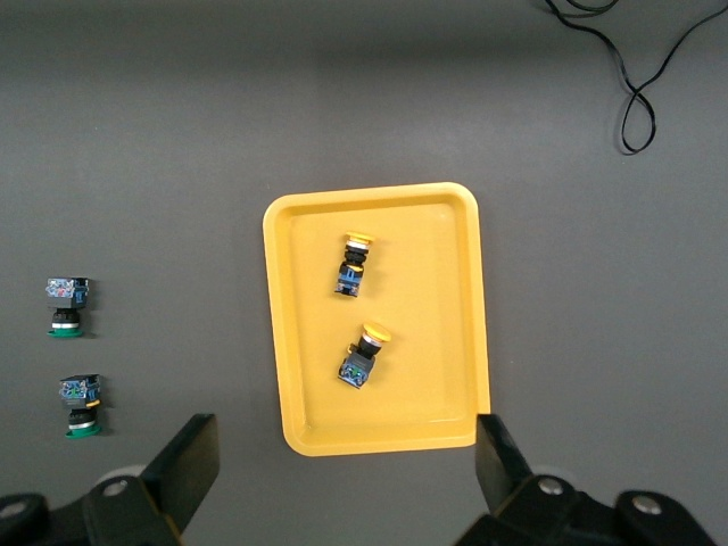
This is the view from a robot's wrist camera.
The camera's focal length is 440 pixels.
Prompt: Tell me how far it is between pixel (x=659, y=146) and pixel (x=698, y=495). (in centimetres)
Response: About 46.2 centimetres

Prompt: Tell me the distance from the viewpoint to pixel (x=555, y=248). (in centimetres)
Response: About 56.3 centimetres

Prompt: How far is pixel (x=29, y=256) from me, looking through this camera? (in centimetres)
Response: About 58.8 centimetres

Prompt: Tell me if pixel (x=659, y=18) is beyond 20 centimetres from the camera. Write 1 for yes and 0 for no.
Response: 1

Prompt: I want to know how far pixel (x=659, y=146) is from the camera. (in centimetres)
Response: About 54.9 centimetres

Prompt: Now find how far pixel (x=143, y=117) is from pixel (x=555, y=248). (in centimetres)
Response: About 56.0 centimetres

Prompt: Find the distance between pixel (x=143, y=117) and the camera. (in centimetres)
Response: About 57.0 centimetres

